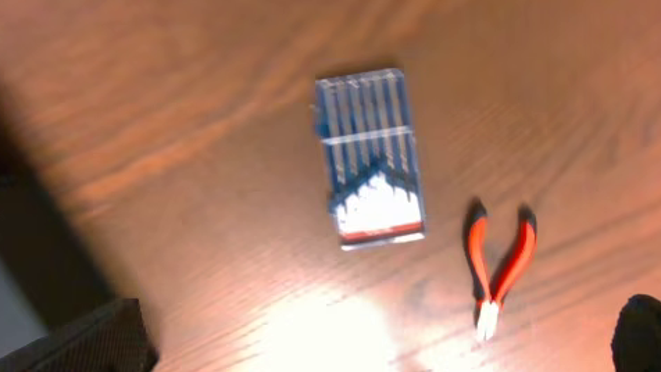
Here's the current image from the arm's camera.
[request] Along the viewing direction, how far away is the spot at [272, 9]?
[reply] About 35cm
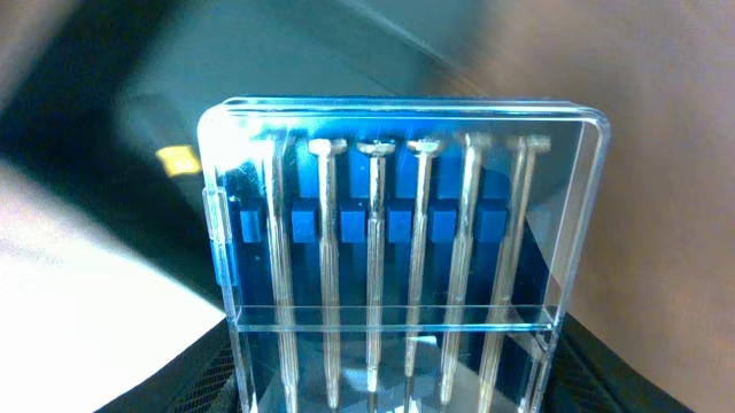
[request] Along the viewing direction, how far away is the spot at [648, 45]?
[reply] About 29cm
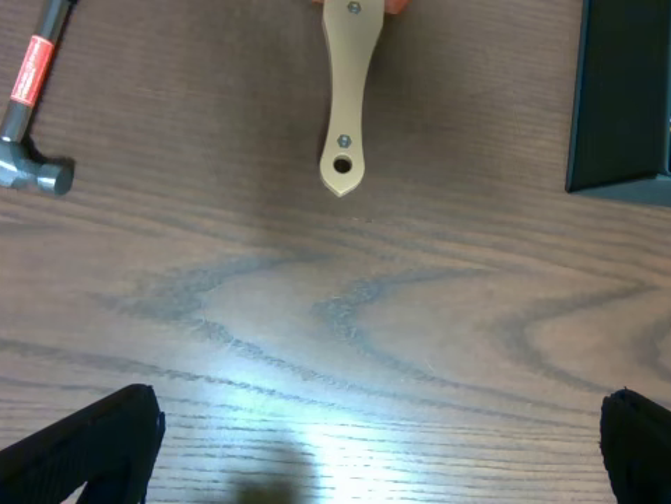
[request] Along the viewing direction, how far away is the spot at [373, 216]?
[reply] About 27cm
